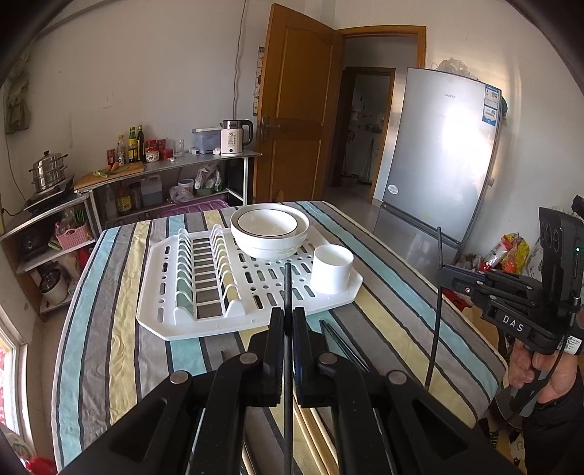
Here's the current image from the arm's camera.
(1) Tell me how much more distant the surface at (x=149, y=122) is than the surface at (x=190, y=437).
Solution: 1088 mm
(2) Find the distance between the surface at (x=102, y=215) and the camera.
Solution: 1079 mm
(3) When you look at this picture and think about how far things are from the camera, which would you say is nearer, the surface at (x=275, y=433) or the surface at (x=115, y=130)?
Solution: the surface at (x=275, y=433)
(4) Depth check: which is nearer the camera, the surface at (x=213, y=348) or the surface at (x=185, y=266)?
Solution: the surface at (x=213, y=348)
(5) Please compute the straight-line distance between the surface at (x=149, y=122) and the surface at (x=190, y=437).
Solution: 1751 mm
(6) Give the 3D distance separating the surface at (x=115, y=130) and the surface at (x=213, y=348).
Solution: 1623 mm
